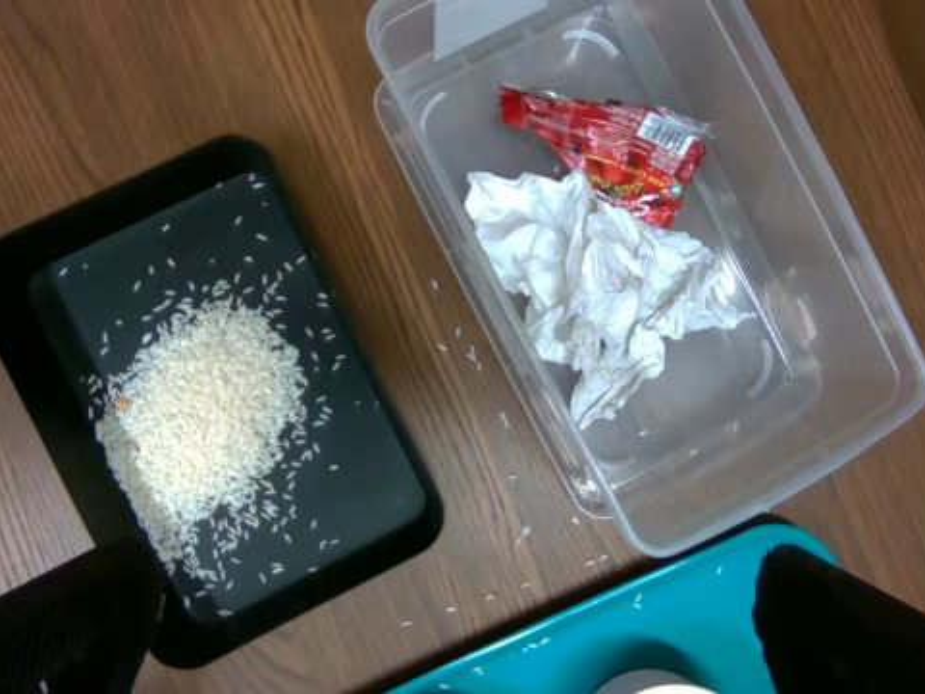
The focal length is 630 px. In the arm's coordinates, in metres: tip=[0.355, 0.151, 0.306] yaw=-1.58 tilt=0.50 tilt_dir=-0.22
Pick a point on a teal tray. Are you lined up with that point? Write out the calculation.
Teal tray: pixel (671, 623)
Where the gripper would land: (402, 417)
Gap right in the picture ≈ 0.180 m
Gap up in the picture ≈ -0.136 m
Picture right, in the arm's axes = (cos(yaw), sin(yaw)) = (cos(-1.58), sin(-1.58)) = (-0.009, -1.000)
Picture up, in the arm's axes = (-sin(yaw), cos(yaw)) = (1.000, -0.009)
Move = gap right · picture right + gap up · picture up = 0.180 · (-0.009, -1.000) + (-0.136) · (1.000, -0.009) = (-0.138, -0.179) m
Goal = tip + move = (0.355, 0.151) + (-0.138, -0.179) = (0.217, -0.028) m
Distance to move = √((-0.138)² + (-0.179)²) = 0.226 m
Lined up (within 0.02 m)? 0.226 ≥ 0.02, so no
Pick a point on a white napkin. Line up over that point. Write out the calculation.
White napkin: pixel (615, 276)
Where the gripper would land: (402, 417)
Gap right in the picture ≈ 0.126 m
Gap up in the picture ≈ 0.089 m
Picture right, in the arm's axes = (cos(yaw), sin(yaw)) = (cos(-1.58), sin(-1.58)) = (-0.009, -1.000)
Picture up, in the arm's axes = (-sin(yaw), cos(yaw)) = (1.000, -0.009)
Move = gap right · picture right + gap up · picture up = 0.126 · (-0.009, -1.000) + 0.089 · (1.000, -0.009) = (0.088, -0.127) m
Goal = tip + move = (0.355, 0.151) + (0.088, -0.127) = (0.443, 0.024) m
Distance to move = √(0.088² + (-0.127)²) = 0.155 m
Lined up before the move (within 0.02 m)? 0.155 ≥ 0.02, so no
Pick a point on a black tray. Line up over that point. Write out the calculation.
Black tray: pixel (54, 276)
Where the gripper would land: (402, 417)
Gap right in the picture ≈ -0.219 m
Gap up in the picture ≈ 0.087 m
Picture right, in the arm's axes = (cos(yaw), sin(yaw)) = (cos(-1.58), sin(-1.58)) = (-0.009, -1.000)
Picture up, in the arm's axes = (-sin(yaw), cos(yaw)) = (1.000, -0.009)
Move = gap right · picture right + gap up · picture up = -0.219 · (-0.009, -1.000) + 0.087 · (1.000, -0.009) = (0.089, 0.218) m
Goal = tip + move = (0.355, 0.151) + (0.089, 0.218) = (0.444, 0.369) m
Distance to move = √(0.089² + 0.218²) = 0.235 m
Lined up before the move (within 0.02 m)? 0.235 ≥ 0.02, so no
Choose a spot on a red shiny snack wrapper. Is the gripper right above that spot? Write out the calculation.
Red shiny snack wrapper: pixel (636, 147)
Where the gripper would land: (402, 417)
Gap right in the picture ≈ 0.140 m
Gap up in the picture ≈ 0.170 m
Picture right, in the arm's axes = (cos(yaw), sin(yaw)) = (cos(-1.58), sin(-1.58)) = (-0.009, -1.000)
Picture up, in the arm's axes = (-sin(yaw), cos(yaw)) = (1.000, -0.009)
Move = gap right · picture right + gap up · picture up = 0.140 · (-0.009, -1.000) + 0.170 · (1.000, -0.009) = (0.169, -0.142) m
Goal = tip + move = (0.355, 0.151) + (0.169, -0.142) = (0.524, 0.009) m
Distance to move = √(0.169² + (-0.142)²) = 0.221 m
Lined up (within 0.02 m)? 0.221 ≥ 0.02, so no
